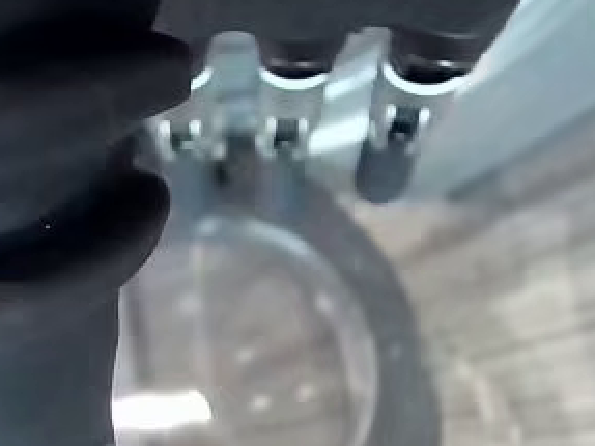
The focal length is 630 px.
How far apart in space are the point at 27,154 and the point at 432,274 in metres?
0.913

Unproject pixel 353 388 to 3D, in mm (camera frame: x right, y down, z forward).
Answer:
(45, 136, 509)

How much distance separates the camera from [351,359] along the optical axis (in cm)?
51.5

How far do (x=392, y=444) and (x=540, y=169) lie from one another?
41.8 centimetres

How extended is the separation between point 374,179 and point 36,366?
0.393 feet

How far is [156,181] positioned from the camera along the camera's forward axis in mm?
71

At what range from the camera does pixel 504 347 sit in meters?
0.826

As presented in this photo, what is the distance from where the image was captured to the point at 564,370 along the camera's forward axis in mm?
750

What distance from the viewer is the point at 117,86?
5.4 cm

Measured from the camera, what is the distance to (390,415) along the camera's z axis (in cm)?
51.5

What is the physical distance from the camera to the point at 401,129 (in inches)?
5.52

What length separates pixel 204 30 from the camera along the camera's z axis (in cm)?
7.5

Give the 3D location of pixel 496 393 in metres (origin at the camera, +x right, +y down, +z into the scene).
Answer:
(0.264, 0.228, 0.838)

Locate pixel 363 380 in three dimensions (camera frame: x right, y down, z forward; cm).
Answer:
(5.4, 13.0, 51.3)

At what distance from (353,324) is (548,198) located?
0.368 metres

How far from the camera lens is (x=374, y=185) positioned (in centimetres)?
17.5
